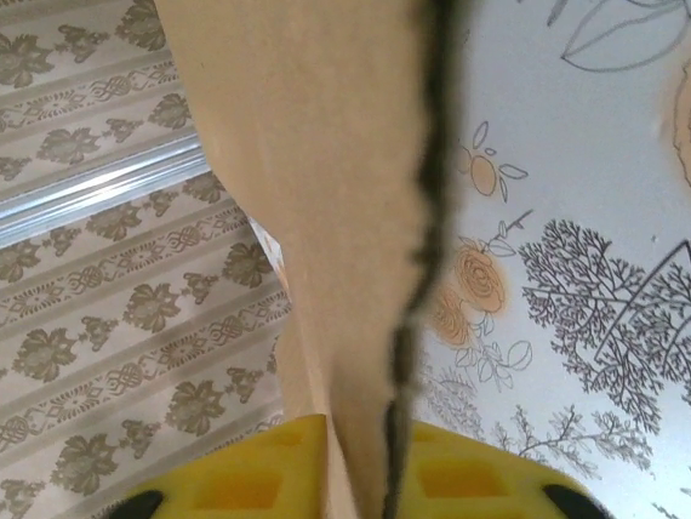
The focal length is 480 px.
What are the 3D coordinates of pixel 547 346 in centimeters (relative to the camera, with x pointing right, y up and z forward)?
(6.4, -2.7, 14.9)

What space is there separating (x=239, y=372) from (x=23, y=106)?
1.261 ft

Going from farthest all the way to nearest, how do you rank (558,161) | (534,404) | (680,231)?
(534,404), (558,161), (680,231)

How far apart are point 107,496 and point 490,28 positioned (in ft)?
2.022

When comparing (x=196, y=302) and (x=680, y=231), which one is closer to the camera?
(x=680, y=231)

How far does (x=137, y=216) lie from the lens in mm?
653

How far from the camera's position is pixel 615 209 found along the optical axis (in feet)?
0.345

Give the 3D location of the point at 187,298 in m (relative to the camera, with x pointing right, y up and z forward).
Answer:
(-0.209, -0.052, 0.626)

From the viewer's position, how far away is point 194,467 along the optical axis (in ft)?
0.229

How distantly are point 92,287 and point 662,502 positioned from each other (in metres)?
0.638

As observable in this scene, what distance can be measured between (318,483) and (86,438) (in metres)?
0.601

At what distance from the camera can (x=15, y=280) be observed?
1.969 ft

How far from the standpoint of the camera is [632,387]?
12.4cm

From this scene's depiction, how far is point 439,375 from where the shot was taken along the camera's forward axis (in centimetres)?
24.0

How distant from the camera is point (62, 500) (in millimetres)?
529

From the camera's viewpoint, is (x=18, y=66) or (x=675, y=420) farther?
(x=18, y=66)

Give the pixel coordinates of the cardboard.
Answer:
(318, 148)

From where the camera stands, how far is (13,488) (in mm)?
526
